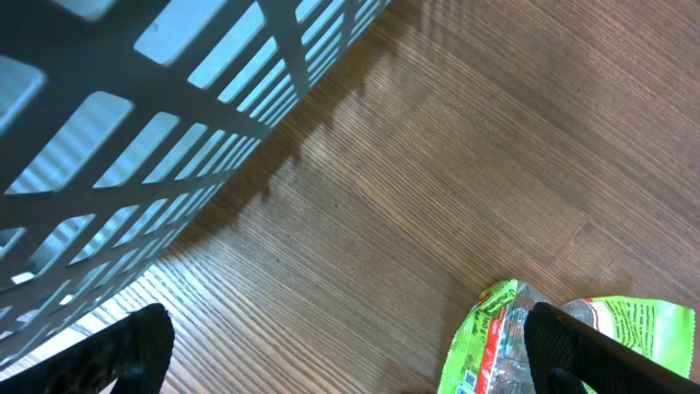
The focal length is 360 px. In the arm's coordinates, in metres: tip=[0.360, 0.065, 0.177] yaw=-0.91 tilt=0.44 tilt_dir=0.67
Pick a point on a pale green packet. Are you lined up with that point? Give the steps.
Pale green packet: at (650, 324)
Going straight down, the gripper lands at: (350, 236)
Error right in the picture ≈ 0.228 m
Error up in the picture ≈ -0.062 m
Picture right, in the arm's axes = (cos(yaw), sin(yaw)) = (cos(-0.91), sin(-0.91)) = (0.614, -0.790)
Picture up, in the arm's axes = (-sin(yaw), cos(yaw)) = (0.790, 0.614)
Move = error right × picture right + error up × picture up = 0.228 × (0.614, -0.790) + (-0.062) × (0.790, 0.614) = (0.091, -0.218) m
Goal = tip + move = (0.360, 0.065) + (0.091, -0.218) = (0.451, -0.153) m
Distance to move = √(0.091² + (-0.218)²) = 0.236 m
Lined up (within 0.02 m)? 0.236 ≥ 0.02, so no
